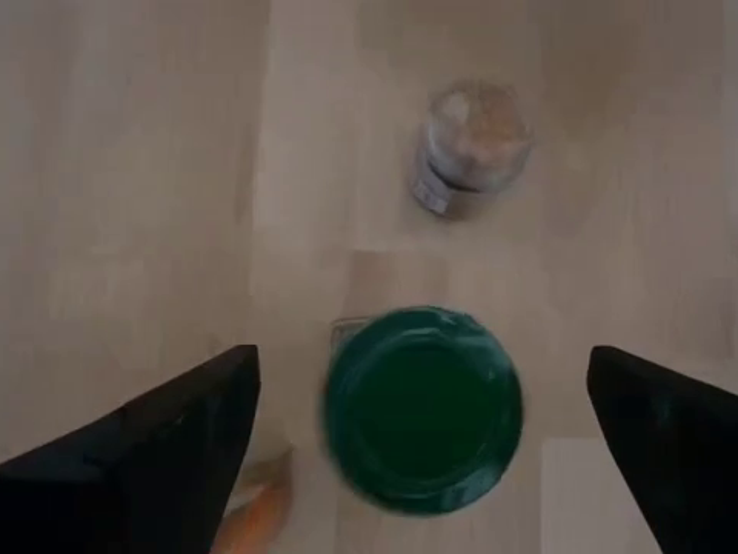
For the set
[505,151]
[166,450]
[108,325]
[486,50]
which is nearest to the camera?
[166,450]

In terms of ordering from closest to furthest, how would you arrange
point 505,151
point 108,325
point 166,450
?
1. point 166,450
2. point 505,151
3. point 108,325

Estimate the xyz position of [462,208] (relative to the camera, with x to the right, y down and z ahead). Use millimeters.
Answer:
(39, -29, 208)

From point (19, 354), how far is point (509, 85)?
25.6 cm

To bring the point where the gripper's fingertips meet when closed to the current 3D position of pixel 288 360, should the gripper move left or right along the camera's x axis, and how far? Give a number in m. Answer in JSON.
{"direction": "left", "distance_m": 0.049}

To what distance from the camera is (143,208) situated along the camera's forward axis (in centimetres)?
22.8

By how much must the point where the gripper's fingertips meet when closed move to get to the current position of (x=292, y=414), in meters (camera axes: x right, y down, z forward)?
(-0.046, 0.041, 0.111)

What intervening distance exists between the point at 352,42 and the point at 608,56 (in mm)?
127

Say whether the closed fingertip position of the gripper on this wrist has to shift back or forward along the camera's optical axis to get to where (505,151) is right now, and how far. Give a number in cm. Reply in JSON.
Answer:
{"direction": "forward", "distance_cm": 6.6}

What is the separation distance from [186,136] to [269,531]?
0.18 meters

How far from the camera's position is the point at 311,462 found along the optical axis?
0.22 meters

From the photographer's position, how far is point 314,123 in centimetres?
23.5

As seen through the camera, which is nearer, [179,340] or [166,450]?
[166,450]

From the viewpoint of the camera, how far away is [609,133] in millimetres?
241

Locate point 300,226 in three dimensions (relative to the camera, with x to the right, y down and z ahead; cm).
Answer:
(-3.1, -2.3, 23.0)

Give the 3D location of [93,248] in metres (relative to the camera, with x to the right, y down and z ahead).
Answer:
(-0.123, -0.013, 0.225)

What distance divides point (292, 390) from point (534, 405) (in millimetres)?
110

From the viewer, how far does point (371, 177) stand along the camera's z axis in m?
0.23

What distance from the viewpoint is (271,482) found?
0.22m

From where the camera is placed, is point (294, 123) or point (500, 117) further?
point (294, 123)

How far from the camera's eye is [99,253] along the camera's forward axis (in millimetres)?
225

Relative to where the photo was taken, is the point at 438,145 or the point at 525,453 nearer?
the point at 438,145

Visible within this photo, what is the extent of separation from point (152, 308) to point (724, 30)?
12.33 inches

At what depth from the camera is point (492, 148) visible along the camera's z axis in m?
0.17

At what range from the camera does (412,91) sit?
239 mm

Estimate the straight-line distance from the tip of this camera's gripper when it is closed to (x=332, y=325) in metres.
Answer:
0.12

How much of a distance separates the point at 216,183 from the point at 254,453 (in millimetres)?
122
